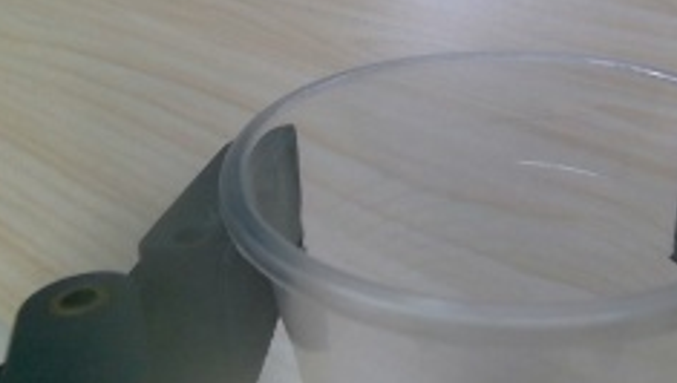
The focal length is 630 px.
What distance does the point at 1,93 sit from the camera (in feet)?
0.903

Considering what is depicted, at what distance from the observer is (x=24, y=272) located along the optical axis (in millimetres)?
211

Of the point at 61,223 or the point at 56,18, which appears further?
the point at 56,18

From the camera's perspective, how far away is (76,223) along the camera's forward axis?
0.720ft

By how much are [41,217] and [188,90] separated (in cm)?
6.8

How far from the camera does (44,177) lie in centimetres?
23.8

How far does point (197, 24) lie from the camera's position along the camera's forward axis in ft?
0.926

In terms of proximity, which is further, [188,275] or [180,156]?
[180,156]

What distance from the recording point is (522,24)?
9.41 inches

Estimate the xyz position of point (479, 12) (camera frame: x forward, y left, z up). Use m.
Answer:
(0.250, -0.059, 0.074)

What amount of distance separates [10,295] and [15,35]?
14.7 centimetres

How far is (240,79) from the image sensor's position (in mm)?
251

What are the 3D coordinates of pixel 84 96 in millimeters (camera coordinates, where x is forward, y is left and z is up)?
(263, 99, 38)

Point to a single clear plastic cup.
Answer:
(519,220)

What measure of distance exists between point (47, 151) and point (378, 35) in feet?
0.429

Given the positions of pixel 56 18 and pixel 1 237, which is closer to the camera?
pixel 1 237

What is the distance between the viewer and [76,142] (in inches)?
9.66

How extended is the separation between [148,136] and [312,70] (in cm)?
6.5
